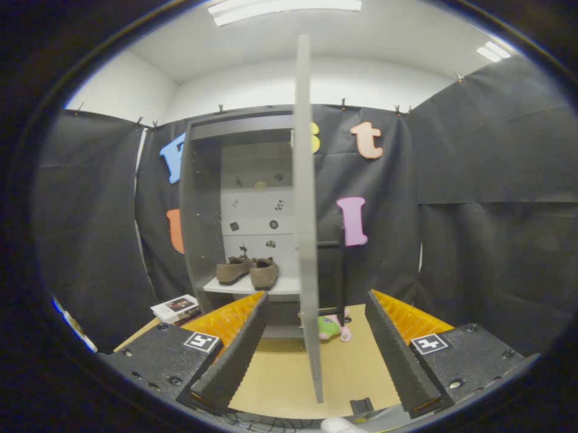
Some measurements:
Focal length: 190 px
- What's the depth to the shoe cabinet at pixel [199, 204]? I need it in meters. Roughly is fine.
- It's roughly 0.67 meters from the lens.
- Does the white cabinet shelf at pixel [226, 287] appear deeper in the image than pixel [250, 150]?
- No
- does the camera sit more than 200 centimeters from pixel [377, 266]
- No
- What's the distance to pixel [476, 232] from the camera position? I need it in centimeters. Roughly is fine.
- I'd say 55 centimeters.
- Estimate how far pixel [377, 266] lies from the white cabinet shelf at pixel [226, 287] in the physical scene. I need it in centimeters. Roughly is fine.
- They're about 86 centimeters apart.
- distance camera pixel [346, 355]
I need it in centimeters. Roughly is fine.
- It's roughly 53 centimeters from the lens.
